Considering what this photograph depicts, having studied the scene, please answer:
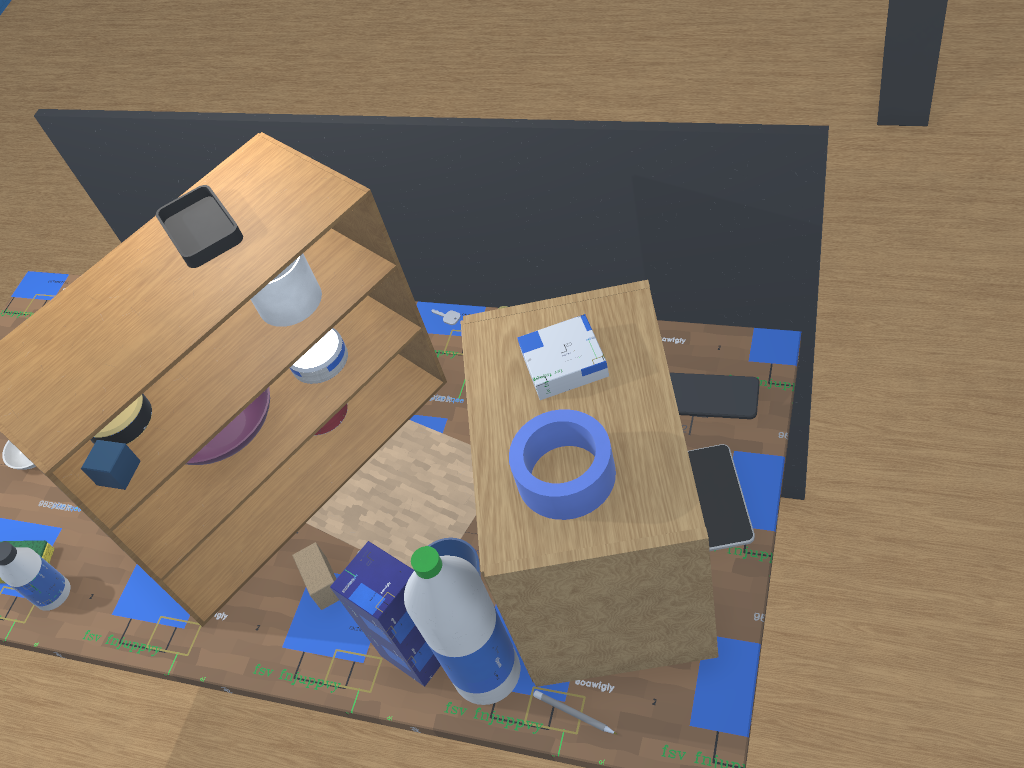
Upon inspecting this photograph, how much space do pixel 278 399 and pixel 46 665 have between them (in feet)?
4.713

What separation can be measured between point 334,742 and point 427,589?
1.309m

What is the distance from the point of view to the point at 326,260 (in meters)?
1.441

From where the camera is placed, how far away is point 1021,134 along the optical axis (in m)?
2.923

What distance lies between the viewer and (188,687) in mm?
2398

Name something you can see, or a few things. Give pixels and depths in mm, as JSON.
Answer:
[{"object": "phone", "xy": [716, 395], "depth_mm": 1508}, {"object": "box", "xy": [385, 610], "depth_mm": 1180}]

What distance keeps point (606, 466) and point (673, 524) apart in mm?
90

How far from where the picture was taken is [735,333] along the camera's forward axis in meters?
1.578

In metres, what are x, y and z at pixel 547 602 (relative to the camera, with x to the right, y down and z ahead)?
(0.038, 0.234, 1.126)

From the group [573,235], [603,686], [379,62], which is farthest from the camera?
[379,62]

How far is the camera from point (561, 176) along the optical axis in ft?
5.739

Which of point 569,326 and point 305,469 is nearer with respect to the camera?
point 569,326

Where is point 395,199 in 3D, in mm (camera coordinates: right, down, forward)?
(-211, -334, 1902)

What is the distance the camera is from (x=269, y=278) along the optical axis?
1.249 meters

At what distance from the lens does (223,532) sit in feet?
5.023

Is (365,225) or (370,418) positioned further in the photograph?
(370,418)

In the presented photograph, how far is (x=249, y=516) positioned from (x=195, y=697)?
3.416 ft

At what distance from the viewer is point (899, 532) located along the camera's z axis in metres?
2.296
